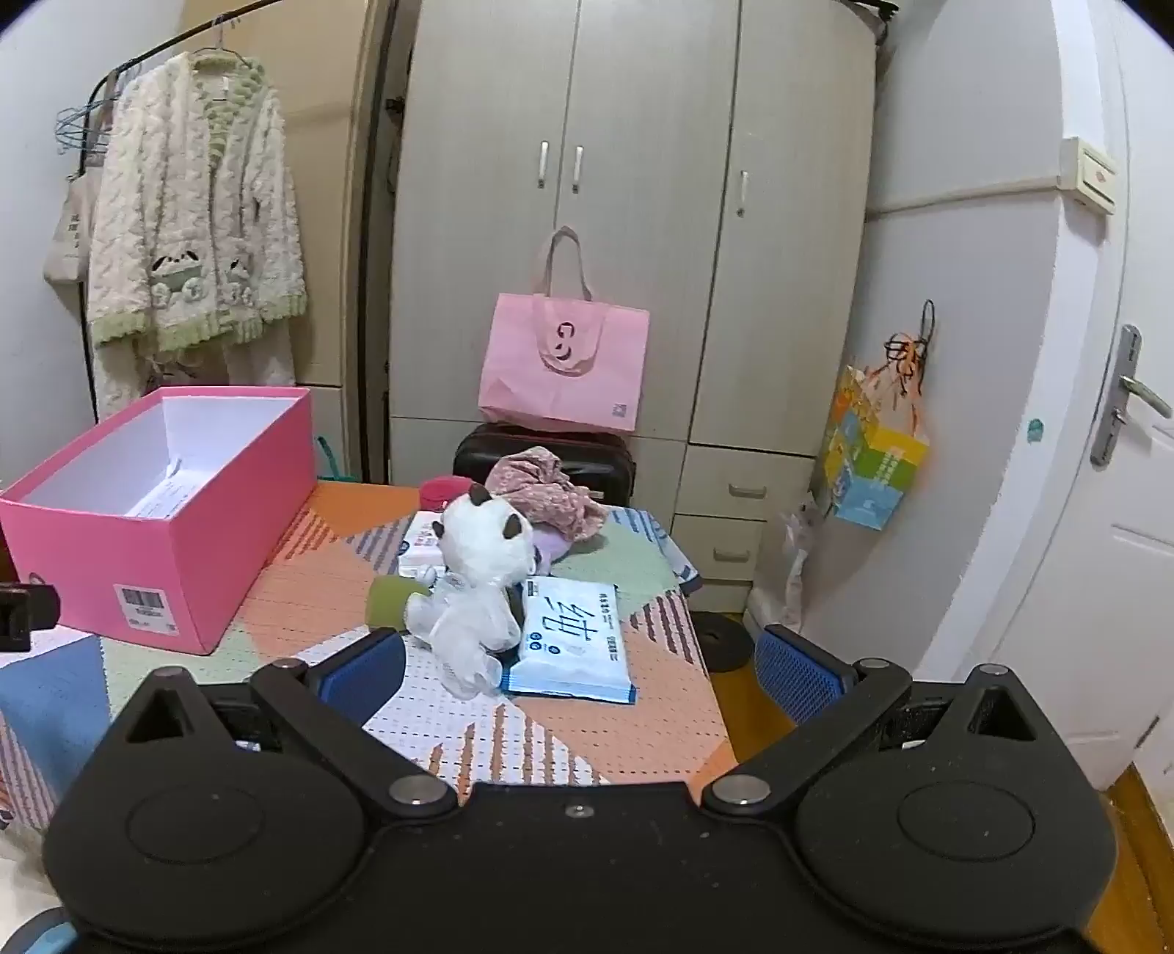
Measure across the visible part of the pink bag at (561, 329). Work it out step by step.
Actual size ≈ 30.1 cm
Opposite edges: (493, 319), (646, 342)
Size in the image = √((646 − 493)² + (342 − 319)²) = 155 px
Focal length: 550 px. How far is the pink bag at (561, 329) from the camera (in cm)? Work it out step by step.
Distance = focal length × actual size / size in the image = 550 × 30.1 / 155 = 106.8 cm
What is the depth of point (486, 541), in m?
0.38
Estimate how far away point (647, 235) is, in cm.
99.6
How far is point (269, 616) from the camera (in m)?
0.36
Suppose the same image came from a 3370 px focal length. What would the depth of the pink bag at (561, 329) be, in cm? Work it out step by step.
Distance = focal length × actual size / size in the image = 3370 × 30.1 / 155 = 654.4 cm
